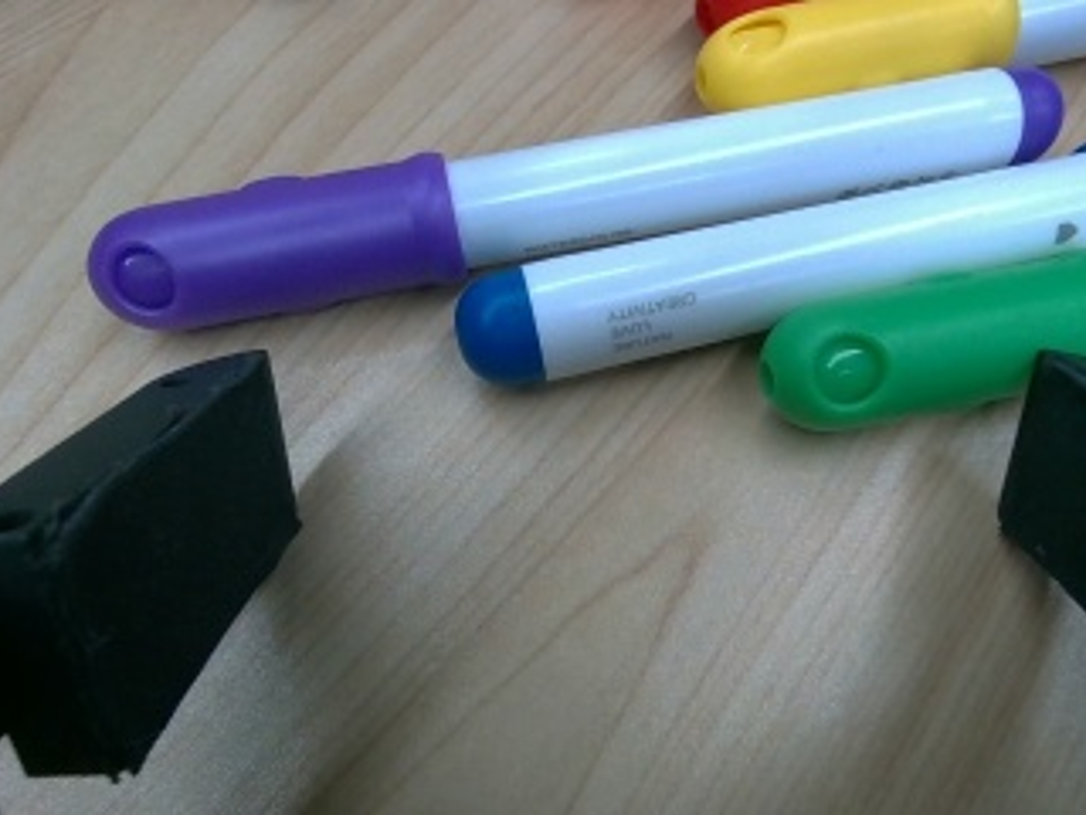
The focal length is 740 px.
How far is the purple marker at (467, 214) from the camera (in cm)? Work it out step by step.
Physical size ≈ 13.2 cm
Edges: (90, 277), (1050, 117)
Size in pixels = sqrt((1050 - 90)^2 + (277 - 117)^2) = 973 px
Distance from the camera = focal length * physical size / size in pixels = 740 * 13.2 / 973 = 10.0 cm
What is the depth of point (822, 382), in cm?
8.8
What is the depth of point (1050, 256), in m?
0.097
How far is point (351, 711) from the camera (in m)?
0.087
